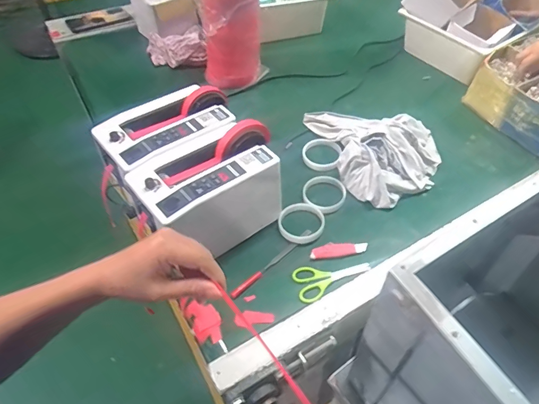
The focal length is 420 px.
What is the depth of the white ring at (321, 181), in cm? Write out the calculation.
Edge pixels: (302, 194), (346, 194)
True size parallel to the image plane ≈ 8.7 cm
Apparent size = 346 - 302 = 44 px
Distance = focal length × true size / apparent size = 420 × 8.7 / 44 = 83.0 cm
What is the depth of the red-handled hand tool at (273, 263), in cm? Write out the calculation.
Edge pixels: (231, 297), (310, 231)
True size parallel to the image plane ≈ 17.5 cm
Apparent size = √((310 - 231)² + (297 - 231)²) = 103 px
Distance = focal length × true size / apparent size = 420 × 17.5 / 103 = 71.4 cm
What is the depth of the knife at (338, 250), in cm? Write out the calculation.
Edge pixels: (310, 252), (366, 248)
True size parallel to the image plane ≈ 9.9 cm
Apparent size = √((366 - 310)² + (252 - 248)²) = 56 px
Distance = focal length × true size / apparent size = 420 × 9.9 / 56 = 74.2 cm
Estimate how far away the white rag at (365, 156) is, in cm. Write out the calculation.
Edge pixels: (308, 129), (429, 130)
True size parallel to the image plane ≈ 26.0 cm
Apparent size = √((429 - 308)² + (130 - 129)²) = 121 px
Distance = focal length × true size / apparent size = 420 × 26.0 / 121 = 90.2 cm
